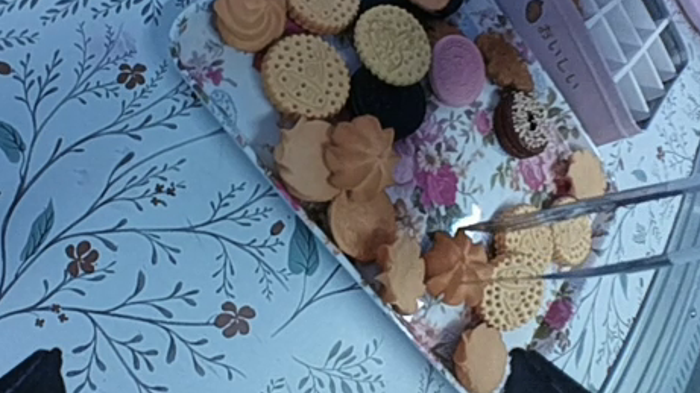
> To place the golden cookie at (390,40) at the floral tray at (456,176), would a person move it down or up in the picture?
down
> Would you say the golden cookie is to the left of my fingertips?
nope
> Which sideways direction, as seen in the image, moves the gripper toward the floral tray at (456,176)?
right
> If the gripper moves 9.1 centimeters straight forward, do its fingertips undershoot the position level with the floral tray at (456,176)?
yep
